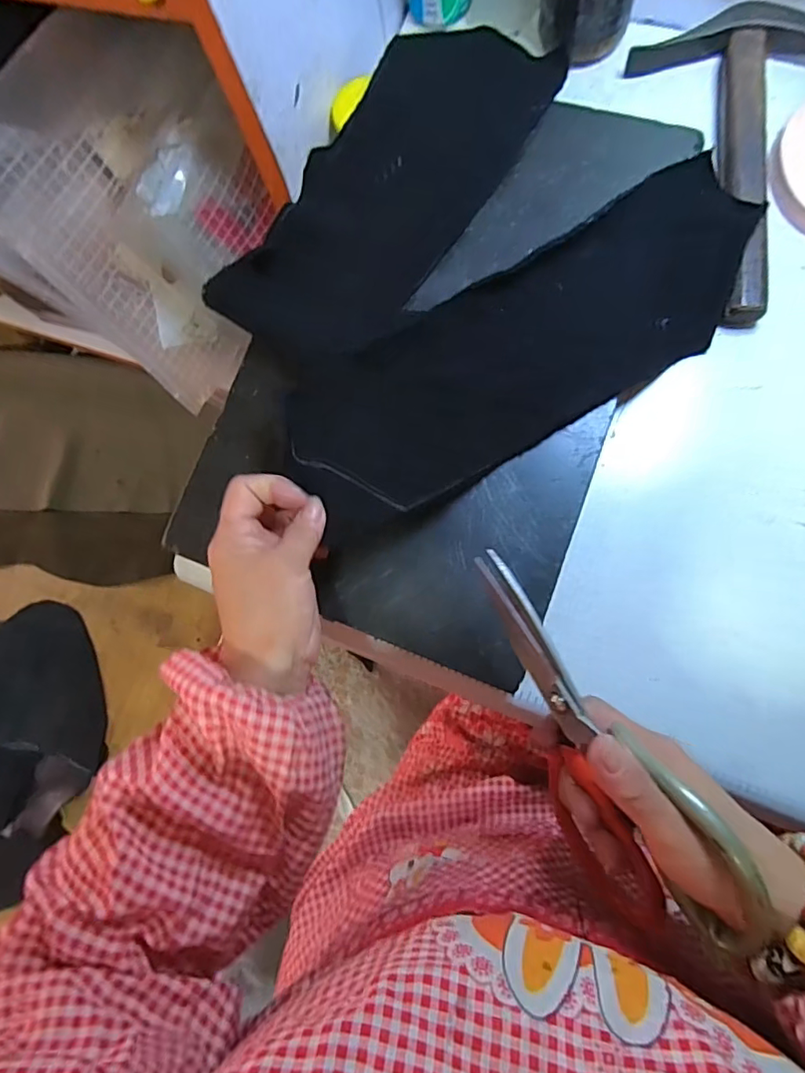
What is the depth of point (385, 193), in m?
0.370
